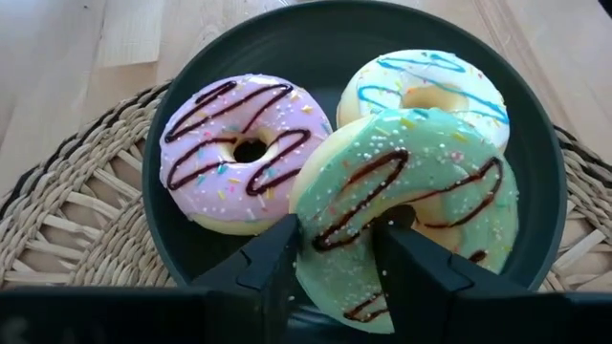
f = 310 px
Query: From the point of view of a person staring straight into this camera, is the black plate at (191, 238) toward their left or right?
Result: Right.
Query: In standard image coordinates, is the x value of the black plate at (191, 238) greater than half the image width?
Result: No.
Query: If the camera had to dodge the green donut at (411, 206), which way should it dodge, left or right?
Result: Left.
